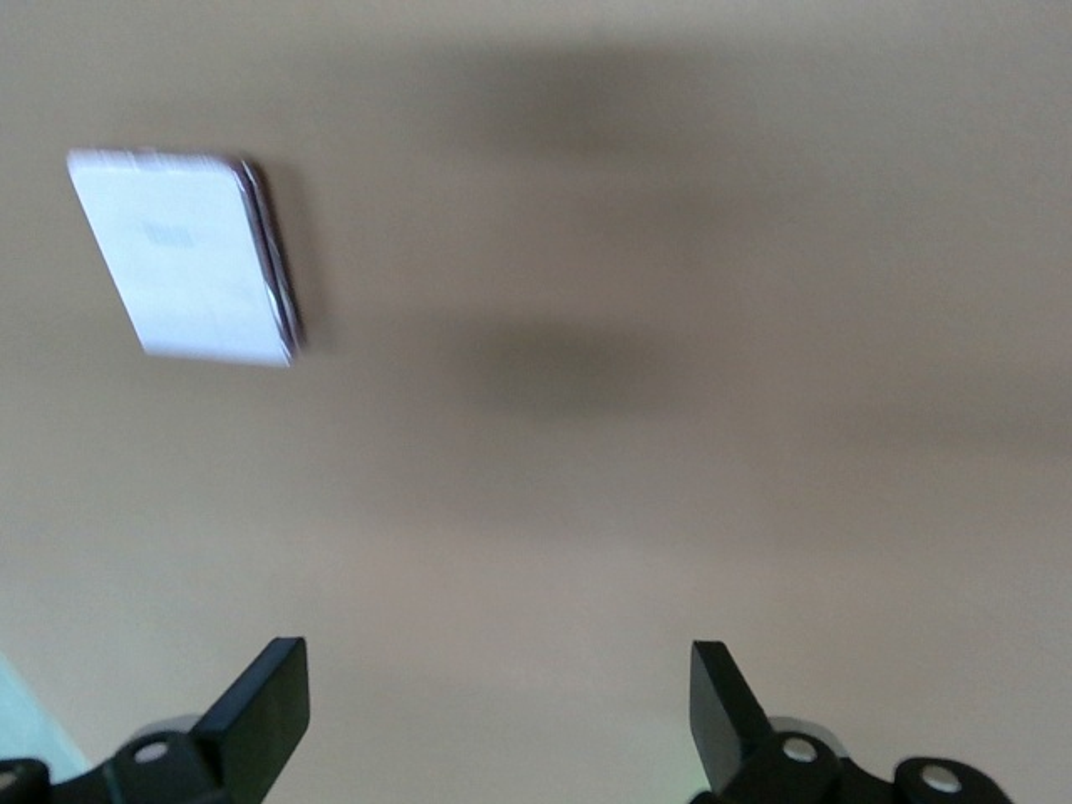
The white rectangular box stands 15 mm high.
